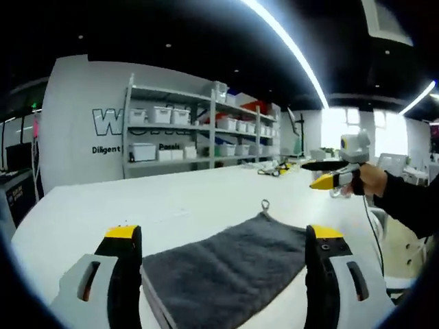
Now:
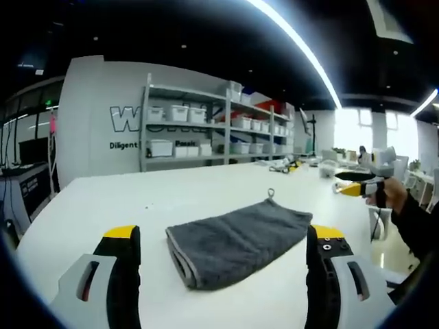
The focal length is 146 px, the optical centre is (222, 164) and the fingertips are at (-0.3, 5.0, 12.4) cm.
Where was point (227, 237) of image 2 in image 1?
[213, 272]
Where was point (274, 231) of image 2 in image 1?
[274, 258]
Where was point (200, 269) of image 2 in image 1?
[180, 323]
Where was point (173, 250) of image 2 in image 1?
[147, 291]
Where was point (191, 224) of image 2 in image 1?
[168, 253]
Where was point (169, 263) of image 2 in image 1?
[146, 306]
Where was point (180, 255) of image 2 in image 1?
[155, 301]
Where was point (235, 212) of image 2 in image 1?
[222, 234]
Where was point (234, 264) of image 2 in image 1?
[225, 311]
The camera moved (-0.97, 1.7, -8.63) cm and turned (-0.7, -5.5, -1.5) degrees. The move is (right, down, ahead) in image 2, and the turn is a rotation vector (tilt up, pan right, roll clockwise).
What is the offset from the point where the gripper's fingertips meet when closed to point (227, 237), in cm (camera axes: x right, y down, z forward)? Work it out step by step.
In image 1: (213, 272)
Lens distortion: too large to triangulate
Depth by eye ≈ 26.6 cm
Right of the camera ≈ 1.1 cm
Down from the camera ≈ 14.7 cm
From the fingertips = (right, down, depth) − fingertips = (1.1, 14.7, 26.6) − (-0.3, 5.0, 12.4) = (1.4, 9.7, 14.2) cm
Between the fingers? no
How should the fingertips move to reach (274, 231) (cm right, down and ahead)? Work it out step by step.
In image 1: (274, 258)
Lens distortion: too large to triangulate
Depth by eye ≈ 28.3 cm
Right of the camera ≈ 11.7 cm
Down from the camera ≈ 14.8 cm
From the fingertips = (right, down, depth) − fingertips = (11.7, 14.8, 28.3) − (-0.3, 5.0, 12.4) = (12.0, 9.8, 15.9) cm
Between the fingers? no
